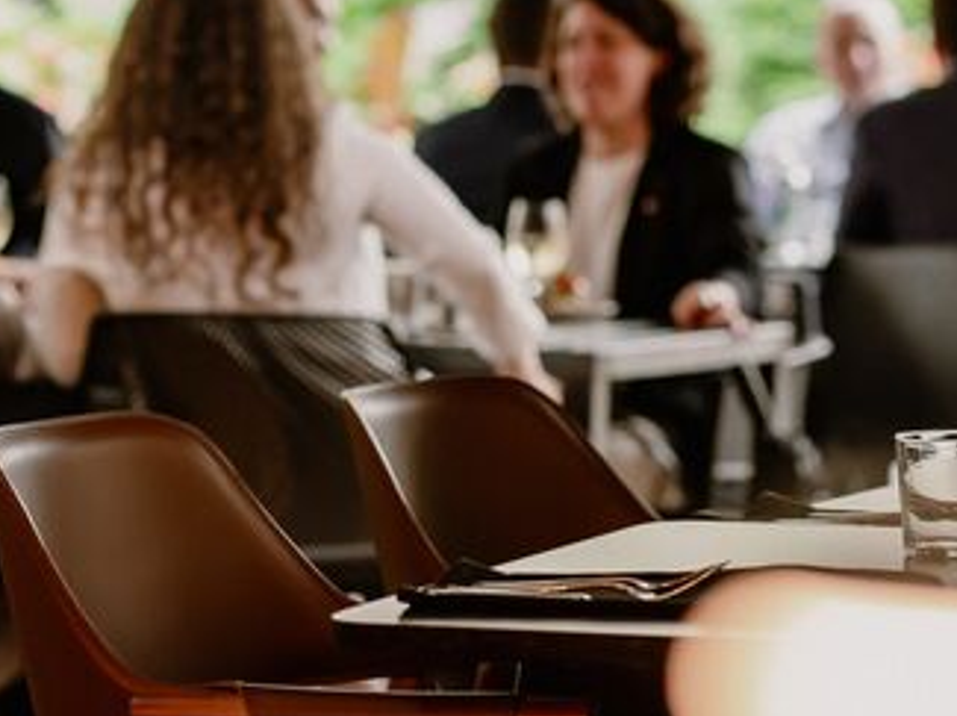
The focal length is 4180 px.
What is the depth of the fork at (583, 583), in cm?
294.4
